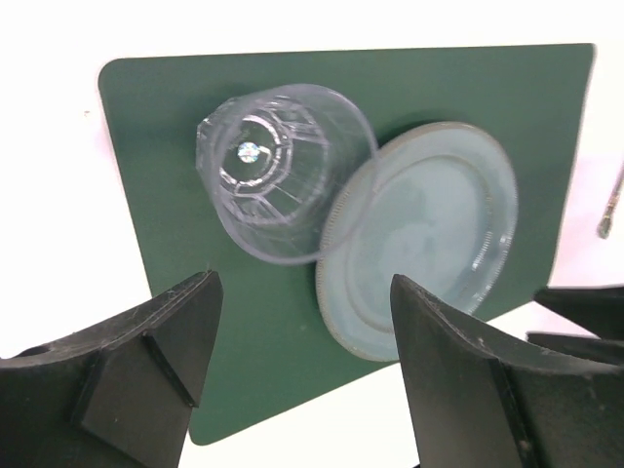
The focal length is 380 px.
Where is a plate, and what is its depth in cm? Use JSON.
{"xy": [439, 226], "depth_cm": 34.5}
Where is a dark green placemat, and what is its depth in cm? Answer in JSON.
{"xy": [278, 360], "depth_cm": 32.3}
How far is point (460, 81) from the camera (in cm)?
30.5
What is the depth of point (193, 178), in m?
0.238
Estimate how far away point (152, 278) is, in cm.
24.8
